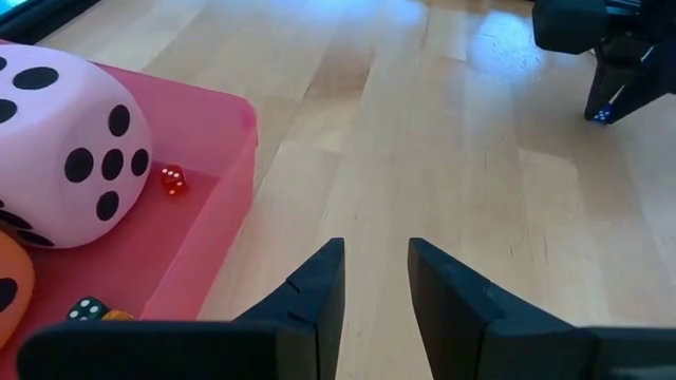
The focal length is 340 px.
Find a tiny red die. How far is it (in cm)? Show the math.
Position in the image: (173, 181)
Opposite edges: (171, 164), (175, 195)
Span in pixels = sqrt((175 - 171)^2 + (195 - 164)^2) = 31 px
Actual span ≈ 2.0 cm
Distance = focal length * actual span / span in pixels = 340 * 2.0 / 31 = 21.9 cm
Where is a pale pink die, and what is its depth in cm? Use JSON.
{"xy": [58, 158], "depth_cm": 14.3}
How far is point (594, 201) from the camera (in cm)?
27.6
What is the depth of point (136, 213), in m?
0.216
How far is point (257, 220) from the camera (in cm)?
22.6
